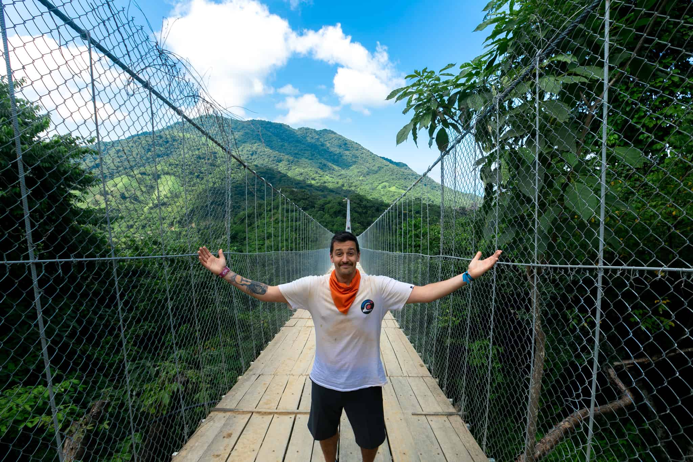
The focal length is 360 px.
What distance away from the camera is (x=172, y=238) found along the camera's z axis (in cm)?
264

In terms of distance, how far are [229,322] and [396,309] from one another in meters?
2.45

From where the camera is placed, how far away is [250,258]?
4430 mm

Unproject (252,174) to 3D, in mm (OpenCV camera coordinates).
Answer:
(-1213, -726, 4707)

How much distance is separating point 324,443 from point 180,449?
46.2 inches

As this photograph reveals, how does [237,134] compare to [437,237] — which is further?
[437,237]

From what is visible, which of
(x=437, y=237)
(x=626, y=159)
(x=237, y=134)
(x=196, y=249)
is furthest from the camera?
(x=437, y=237)

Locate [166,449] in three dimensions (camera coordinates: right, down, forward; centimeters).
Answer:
(-120, 146, 243)

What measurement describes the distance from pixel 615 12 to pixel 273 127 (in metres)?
33.5

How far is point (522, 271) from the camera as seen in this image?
2865 millimetres

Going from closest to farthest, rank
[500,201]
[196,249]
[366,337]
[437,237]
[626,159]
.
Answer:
[626,159]
[366,337]
[500,201]
[196,249]
[437,237]

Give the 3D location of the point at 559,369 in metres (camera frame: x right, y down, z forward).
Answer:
(2.20, 1.42, 3.75)

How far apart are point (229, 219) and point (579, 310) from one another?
3.53 metres

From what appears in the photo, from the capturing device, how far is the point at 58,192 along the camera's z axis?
5.93 ft

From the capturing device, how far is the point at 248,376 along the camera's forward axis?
3742mm

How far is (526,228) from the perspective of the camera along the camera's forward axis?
7.52ft

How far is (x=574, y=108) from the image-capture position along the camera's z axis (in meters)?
2.00

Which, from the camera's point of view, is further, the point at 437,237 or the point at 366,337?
the point at 437,237

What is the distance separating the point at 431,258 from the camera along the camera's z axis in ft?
14.0

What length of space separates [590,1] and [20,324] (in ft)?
19.0

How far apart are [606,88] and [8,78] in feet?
7.37

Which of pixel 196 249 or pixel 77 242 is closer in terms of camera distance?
pixel 77 242

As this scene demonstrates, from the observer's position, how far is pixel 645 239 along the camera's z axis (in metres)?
2.37
